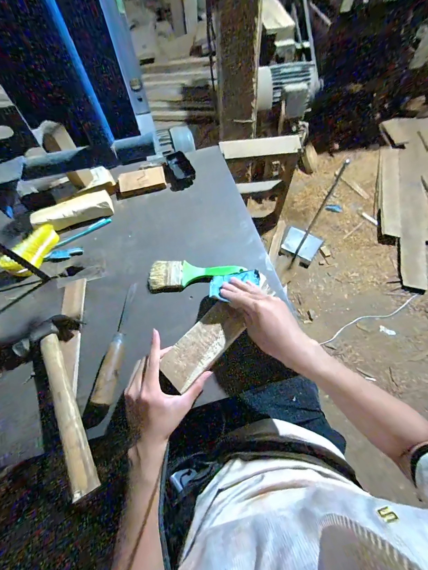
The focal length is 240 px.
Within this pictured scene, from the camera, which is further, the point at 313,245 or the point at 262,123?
the point at 313,245

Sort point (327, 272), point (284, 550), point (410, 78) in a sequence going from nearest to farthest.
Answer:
point (284, 550), point (327, 272), point (410, 78)

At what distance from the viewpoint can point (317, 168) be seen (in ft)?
5.38

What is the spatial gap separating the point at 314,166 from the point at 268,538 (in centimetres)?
184.8

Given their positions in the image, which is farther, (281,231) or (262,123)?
(281,231)

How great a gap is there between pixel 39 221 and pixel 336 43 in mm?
1634

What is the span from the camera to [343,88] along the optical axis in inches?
55.10

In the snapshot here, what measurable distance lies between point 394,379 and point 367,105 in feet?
5.04

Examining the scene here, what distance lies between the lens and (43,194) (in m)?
0.62

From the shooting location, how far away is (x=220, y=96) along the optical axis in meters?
1.06

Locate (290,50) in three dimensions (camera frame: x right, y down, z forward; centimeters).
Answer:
(39.8, -122.3, 126.3)

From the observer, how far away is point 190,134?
1078 mm

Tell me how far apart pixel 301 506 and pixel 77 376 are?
381 millimetres

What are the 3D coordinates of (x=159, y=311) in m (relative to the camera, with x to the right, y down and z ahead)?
(-0.108, 0.051, 0.474)

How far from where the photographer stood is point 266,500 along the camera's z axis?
14.00 inches

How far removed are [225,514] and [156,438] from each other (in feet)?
0.51

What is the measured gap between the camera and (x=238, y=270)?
492mm

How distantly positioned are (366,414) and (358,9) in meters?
1.59

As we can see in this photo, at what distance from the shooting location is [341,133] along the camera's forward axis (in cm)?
154.6

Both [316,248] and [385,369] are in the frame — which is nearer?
[385,369]

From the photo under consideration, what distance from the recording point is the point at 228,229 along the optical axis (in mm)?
574

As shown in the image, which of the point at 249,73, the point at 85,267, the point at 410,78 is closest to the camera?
the point at 85,267

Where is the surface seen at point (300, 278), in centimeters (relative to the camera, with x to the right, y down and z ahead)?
(48.4, -3.4, 135.8)
